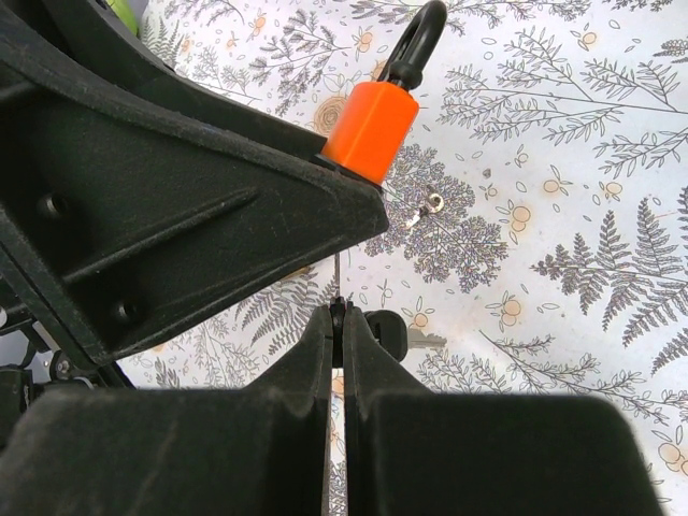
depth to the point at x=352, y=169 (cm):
11.7
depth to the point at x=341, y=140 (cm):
11.8
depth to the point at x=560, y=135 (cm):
26.3
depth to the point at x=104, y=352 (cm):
10.0
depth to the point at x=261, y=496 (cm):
3.5
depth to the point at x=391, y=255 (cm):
31.2
